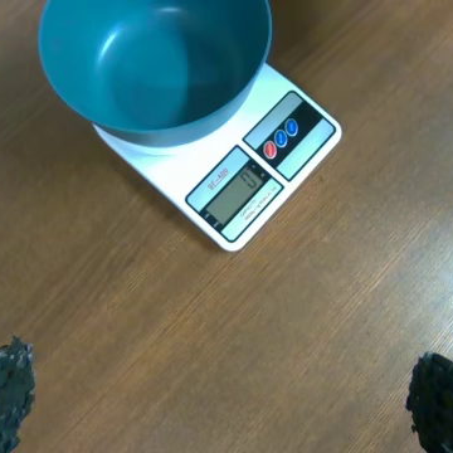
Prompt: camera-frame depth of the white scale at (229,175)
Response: 35 centimeters.

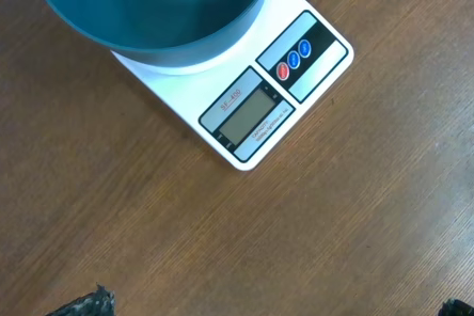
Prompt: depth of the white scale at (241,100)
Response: 30 centimeters.

